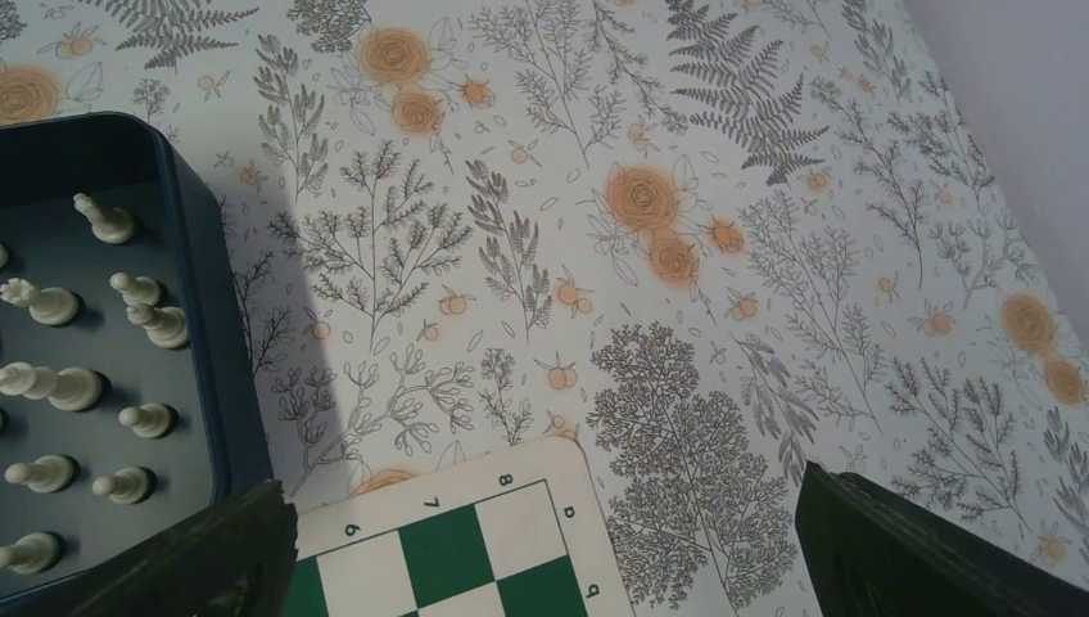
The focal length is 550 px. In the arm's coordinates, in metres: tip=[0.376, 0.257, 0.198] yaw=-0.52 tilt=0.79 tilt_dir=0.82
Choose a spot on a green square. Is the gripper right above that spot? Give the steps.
Green square: at (443, 549)
Where the gripper would land: (479, 500)
Gap right in the picture ≈ -0.016 m
Gap up in the picture ≈ -0.022 m
Picture right, in the arm's axes = (cos(yaw), sin(yaw)) = (cos(-0.52), sin(-0.52)) = (0.868, -0.497)
Picture up, in the arm's axes = (-sin(yaw), cos(yaw)) = (0.497, 0.868)
Move = gap right * picture right + gap up * picture up = -0.016 * (0.868, -0.497) + (-0.022) * (0.497, 0.868) = (-0.025, -0.011) m
Target = tip + move = (0.376, 0.257) + (-0.025, -0.011) = (0.351, 0.246) m
Distance to move = sqrt((-0.025)^2 + (-0.011)^2) = 0.027 m
Lined up (within 0.02 m)? 0.027 >= 0.02, so no
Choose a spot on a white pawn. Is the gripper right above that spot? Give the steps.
White pawn: at (111, 221)
Where the gripper would land: (479, 500)
Gap right in the picture ≈ -0.182 m
Gap up in the picture ≈ 0.126 m
Picture right, in the arm's axes = (cos(yaw), sin(yaw)) = (cos(-0.52), sin(-0.52)) = (0.868, -0.497)
Picture up, in the arm's axes = (-sin(yaw), cos(yaw)) = (0.497, 0.868)
Move = gap right * picture right + gap up * picture up = -0.182 * (0.868, -0.497) + 0.126 * (0.497, 0.868) = (-0.095, 0.200) m
Target = tip + move = (0.376, 0.257) + (-0.095, 0.200) = (0.281, 0.457) m
Distance to move = sqrt((-0.095)^2 + 0.200^2) = 0.221 m
Lined up (within 0.02 m)? 0.221 >= 0.02, so no
